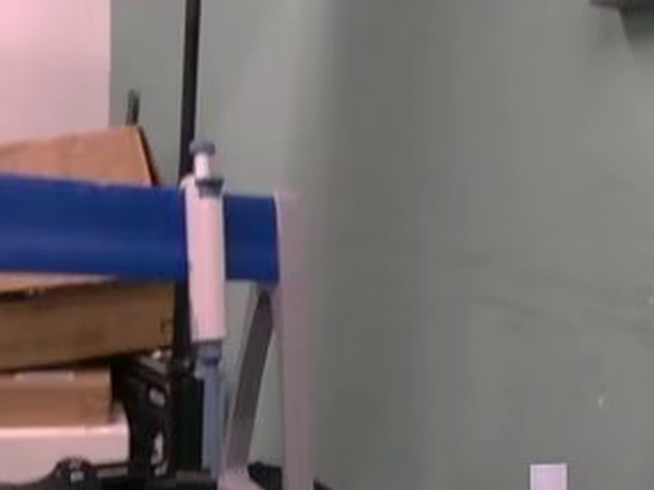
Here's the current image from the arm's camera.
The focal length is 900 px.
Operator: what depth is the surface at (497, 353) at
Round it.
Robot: The surface at (497, 353) sits 1.1 metres from the camera.
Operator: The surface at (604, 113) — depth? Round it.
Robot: The camera is separated from the surface at (604, 113) by 0.9 metres.
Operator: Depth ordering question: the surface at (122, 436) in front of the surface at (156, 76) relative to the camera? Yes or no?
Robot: Yes
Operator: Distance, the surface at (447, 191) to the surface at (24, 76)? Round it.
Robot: Straight-line distance, the surface at (447, 191) to the surface at (24, 76): 1.9 metres.
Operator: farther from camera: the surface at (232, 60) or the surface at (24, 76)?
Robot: Ranking the surface at (232, 60) and the surface at (24, 76) by depth, the farther comes out as the surface at (24, 76).
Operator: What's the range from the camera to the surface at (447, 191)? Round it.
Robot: Looking through the camera, the surface at (447, 191) is about 1.2 metres away.
